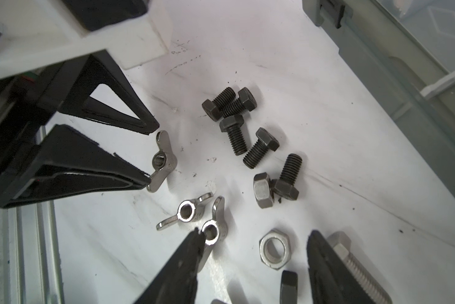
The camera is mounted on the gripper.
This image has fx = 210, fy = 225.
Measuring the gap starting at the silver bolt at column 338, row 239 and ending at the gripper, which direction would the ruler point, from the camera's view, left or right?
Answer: left
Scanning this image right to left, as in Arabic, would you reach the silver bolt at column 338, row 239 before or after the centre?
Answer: before
